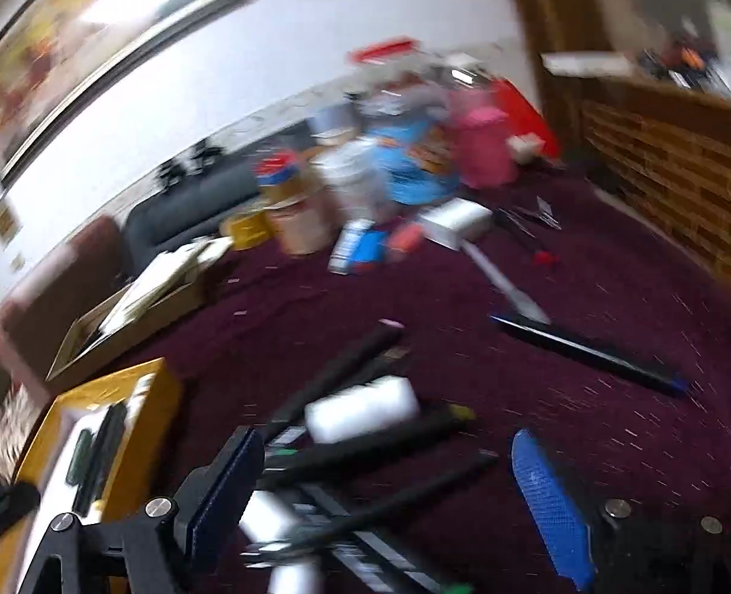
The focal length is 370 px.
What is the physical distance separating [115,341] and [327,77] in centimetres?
150.3

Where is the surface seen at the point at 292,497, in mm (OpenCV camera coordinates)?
(-44, 115, 190)

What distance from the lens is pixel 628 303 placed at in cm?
23.7

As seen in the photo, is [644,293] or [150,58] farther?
[150,58]

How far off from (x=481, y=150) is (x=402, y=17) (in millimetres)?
1436

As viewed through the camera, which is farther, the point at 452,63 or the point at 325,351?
the point at 452,63

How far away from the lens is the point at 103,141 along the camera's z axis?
58.54 inches

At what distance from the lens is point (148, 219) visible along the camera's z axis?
4.969 feet

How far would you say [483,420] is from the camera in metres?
0.210

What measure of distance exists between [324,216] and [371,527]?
0.385 m

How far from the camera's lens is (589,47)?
0.972m

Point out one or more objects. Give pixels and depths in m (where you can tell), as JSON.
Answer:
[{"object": "blue-black pen", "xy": [588, 351], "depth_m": 0.208}, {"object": "white bottle", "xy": [361, 418], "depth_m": 0.210}, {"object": "tray", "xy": [147, 412], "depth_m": 0.279}, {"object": "wooden ledge", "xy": [714, 112]}]

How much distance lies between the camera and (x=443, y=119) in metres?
0.400

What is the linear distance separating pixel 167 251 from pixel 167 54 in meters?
0.993

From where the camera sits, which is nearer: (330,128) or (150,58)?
(330,128)

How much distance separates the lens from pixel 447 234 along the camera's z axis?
38.1cm

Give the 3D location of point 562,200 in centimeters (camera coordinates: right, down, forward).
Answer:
(22.1, -11.5, 37.2)

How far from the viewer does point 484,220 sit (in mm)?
383
